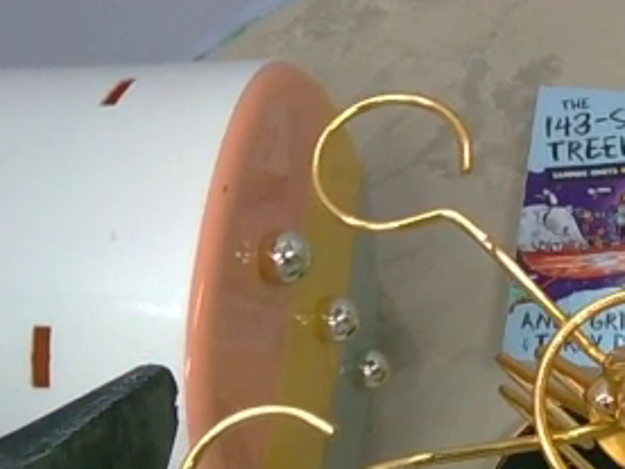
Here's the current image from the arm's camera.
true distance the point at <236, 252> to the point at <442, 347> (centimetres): 24.5
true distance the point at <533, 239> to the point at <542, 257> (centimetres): 1.4
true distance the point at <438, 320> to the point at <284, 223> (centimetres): 20.8
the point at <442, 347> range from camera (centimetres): 55.3
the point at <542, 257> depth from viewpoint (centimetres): 54.1
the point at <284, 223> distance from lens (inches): 15.1
